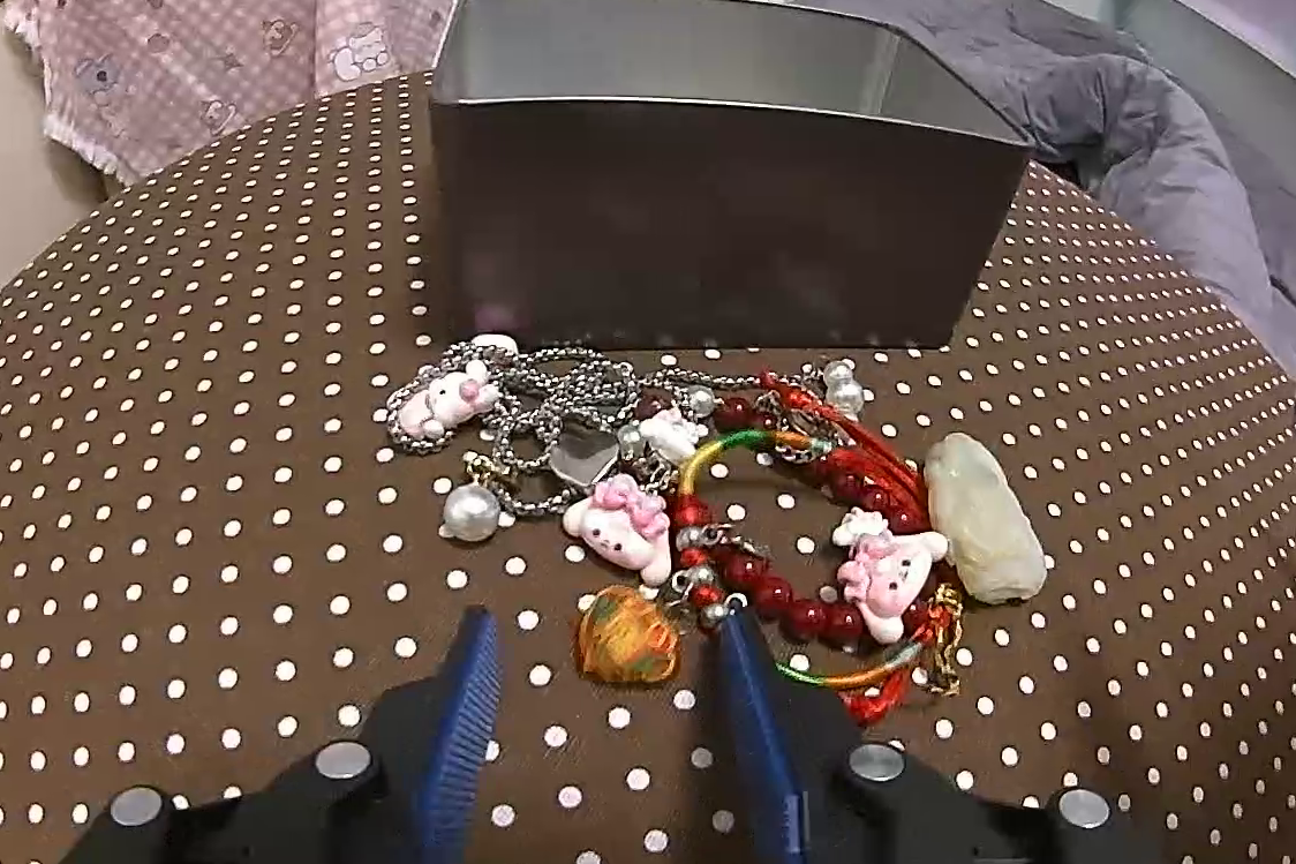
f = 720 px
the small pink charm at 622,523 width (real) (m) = 0.019
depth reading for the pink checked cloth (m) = 0.644
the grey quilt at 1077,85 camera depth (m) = 0.825
